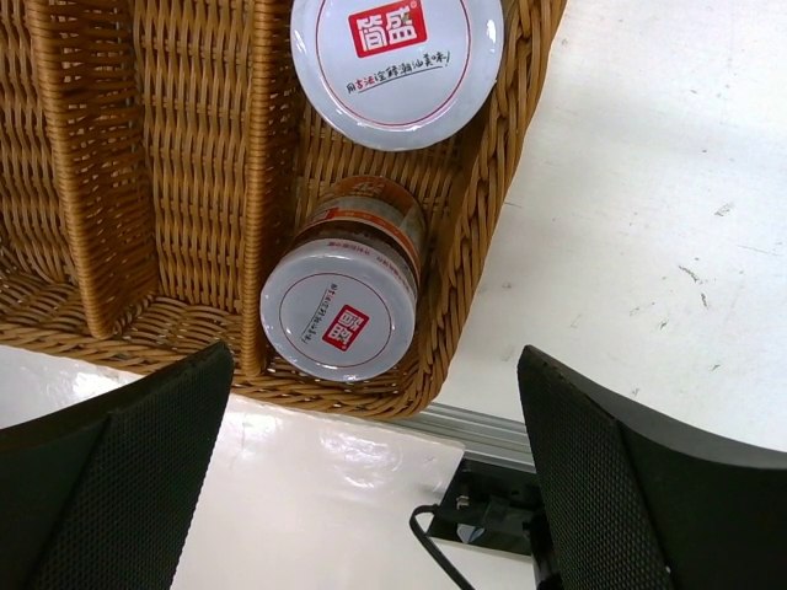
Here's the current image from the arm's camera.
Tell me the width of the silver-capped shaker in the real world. 56 millimeters
